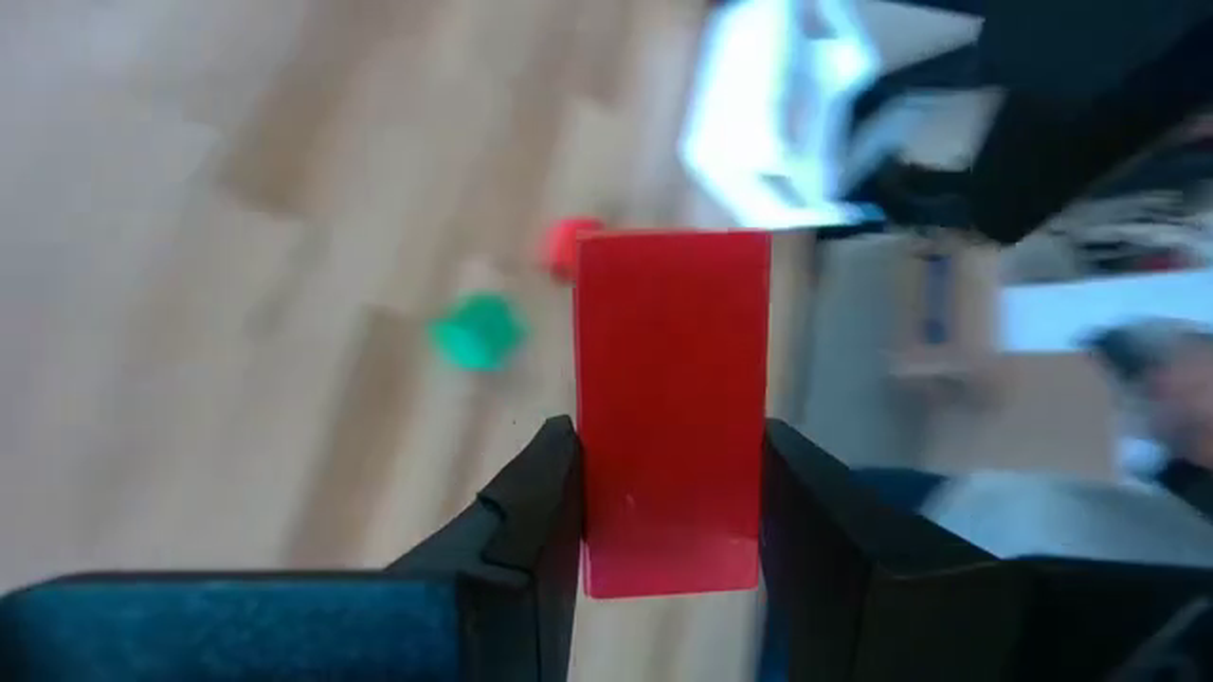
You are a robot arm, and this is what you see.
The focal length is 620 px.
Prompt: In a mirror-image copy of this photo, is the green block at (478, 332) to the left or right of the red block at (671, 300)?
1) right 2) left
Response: 1) right

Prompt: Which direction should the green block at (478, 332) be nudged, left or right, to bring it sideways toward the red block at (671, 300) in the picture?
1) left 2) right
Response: 2) right

